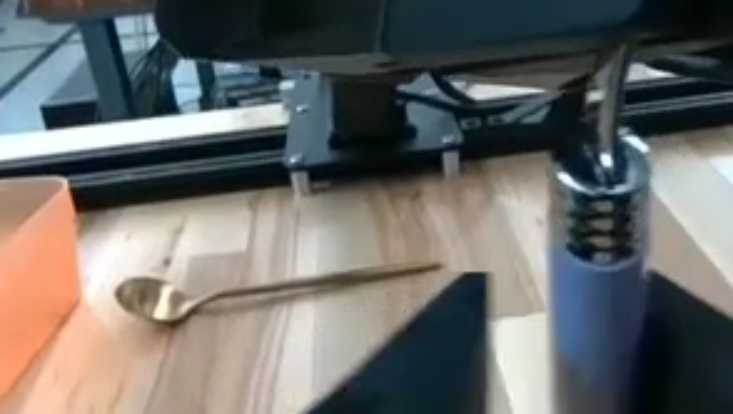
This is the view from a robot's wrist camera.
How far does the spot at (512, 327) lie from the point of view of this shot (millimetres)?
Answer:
approx. 403 millimetres
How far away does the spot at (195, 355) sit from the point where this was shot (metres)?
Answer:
approx. 0.424 metres
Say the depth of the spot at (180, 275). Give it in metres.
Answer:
approx. 0.500 metres
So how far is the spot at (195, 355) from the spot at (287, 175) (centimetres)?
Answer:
approx. 19.7 centimetres
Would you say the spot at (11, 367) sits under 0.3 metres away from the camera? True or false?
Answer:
false
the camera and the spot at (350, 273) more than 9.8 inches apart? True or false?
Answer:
true
